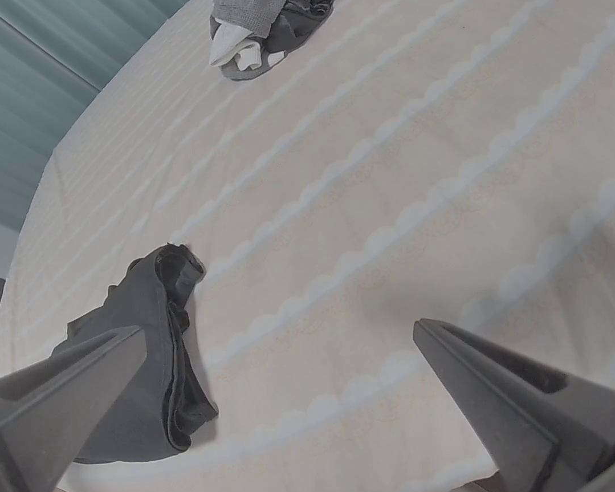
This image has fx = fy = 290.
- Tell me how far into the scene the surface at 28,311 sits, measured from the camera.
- 55.6 cm.
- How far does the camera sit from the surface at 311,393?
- 20.2 cm.
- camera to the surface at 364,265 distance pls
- 21.3 cm.
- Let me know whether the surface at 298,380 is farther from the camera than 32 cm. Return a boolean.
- False
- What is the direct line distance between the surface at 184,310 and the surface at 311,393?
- 15.3 cm.
